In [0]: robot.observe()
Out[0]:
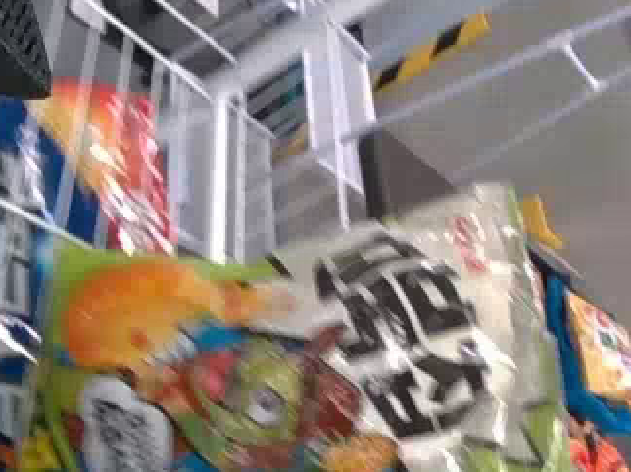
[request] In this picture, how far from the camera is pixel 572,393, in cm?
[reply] 128.5 centimeters.
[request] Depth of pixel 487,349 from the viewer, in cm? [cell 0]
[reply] 29.2 centimeters.
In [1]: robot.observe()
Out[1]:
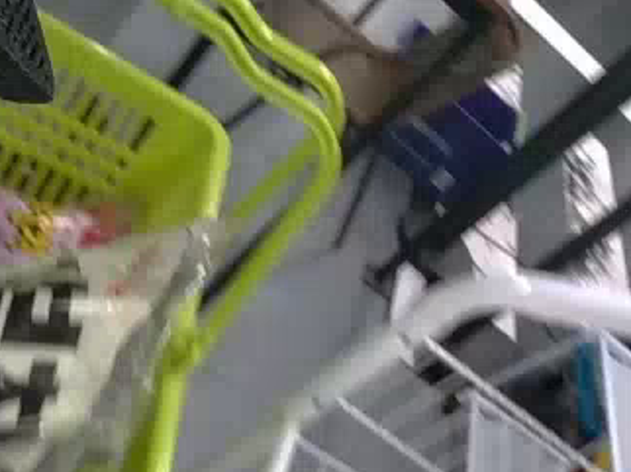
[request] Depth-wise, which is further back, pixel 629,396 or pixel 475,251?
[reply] Pixel 475,251.
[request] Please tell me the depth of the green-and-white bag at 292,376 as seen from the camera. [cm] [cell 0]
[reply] 28.4 centimeters.
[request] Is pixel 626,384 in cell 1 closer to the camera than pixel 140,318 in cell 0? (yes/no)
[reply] No.
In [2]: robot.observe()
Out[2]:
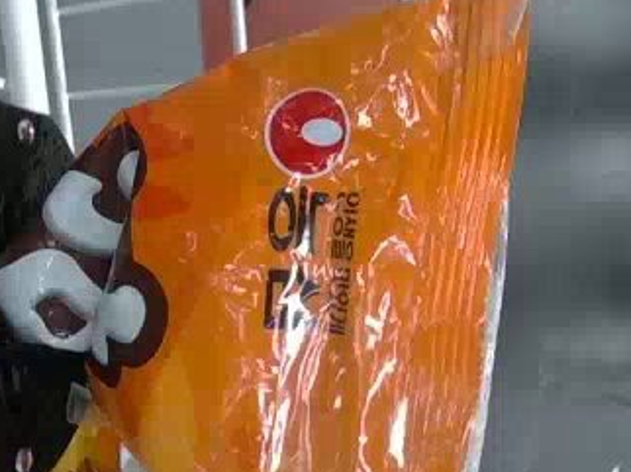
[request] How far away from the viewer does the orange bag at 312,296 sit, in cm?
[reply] 13.3 centimeters.
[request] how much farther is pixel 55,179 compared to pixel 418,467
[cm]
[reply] 2.5 centimeters.
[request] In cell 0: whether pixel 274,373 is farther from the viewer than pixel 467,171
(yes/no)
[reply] No.
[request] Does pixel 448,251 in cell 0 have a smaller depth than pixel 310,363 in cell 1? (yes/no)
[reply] Yes.
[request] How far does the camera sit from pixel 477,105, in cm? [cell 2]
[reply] 13.6 centimeters.
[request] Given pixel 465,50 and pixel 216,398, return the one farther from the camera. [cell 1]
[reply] Pixel 216,398.
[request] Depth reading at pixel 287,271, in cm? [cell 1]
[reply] 206.4 centimeters.
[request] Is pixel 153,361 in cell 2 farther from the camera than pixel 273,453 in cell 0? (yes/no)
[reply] No.
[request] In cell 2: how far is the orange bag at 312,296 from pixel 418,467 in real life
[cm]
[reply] 3.7 centimeters.
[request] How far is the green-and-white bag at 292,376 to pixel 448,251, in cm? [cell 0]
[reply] 9.0 centimeters.
